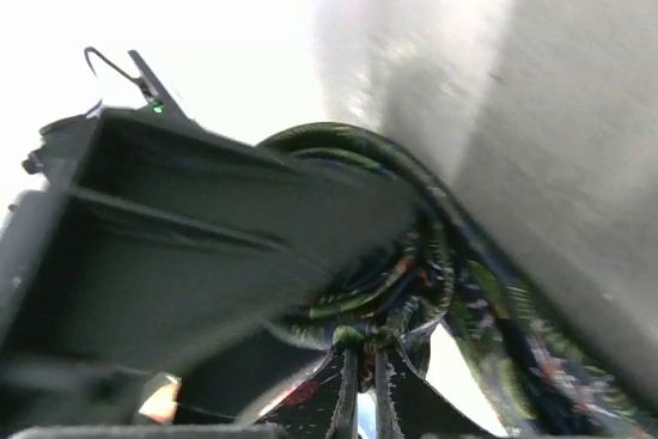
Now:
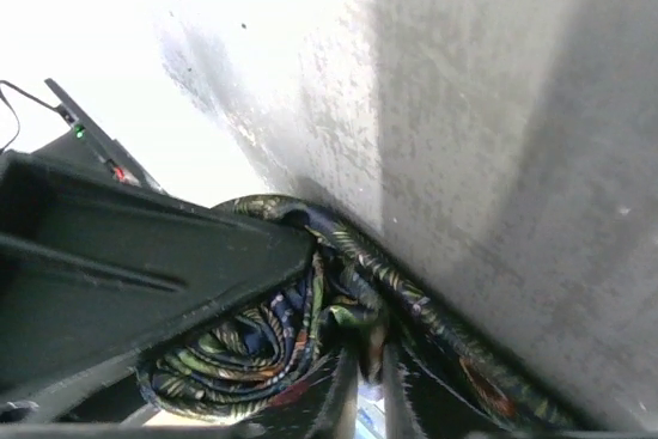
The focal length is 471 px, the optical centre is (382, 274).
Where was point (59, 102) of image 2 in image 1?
[139, 74]
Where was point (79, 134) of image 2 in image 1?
[157, 109]
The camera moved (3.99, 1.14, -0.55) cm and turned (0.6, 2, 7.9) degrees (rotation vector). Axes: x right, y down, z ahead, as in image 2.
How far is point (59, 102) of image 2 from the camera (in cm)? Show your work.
Match in image 1: (139, 74)
Lens distortion: small
With the camera's turn undone = (139, 74) rotated by (-0.6, -2, -7.9) degrees = (93, 113)
Shift in x = 93 - 59 = 34 px
Pixels from centre = 93 - 382 = -289 px
Depth = (focal length * move right - pixels from centre * move ahead) / shift = (471 * 3.99 - (-289) * (-0.55)) / 34 = (1879.29 - 158.95) / 34 = 1720.34 / 34 = 50.6 cm
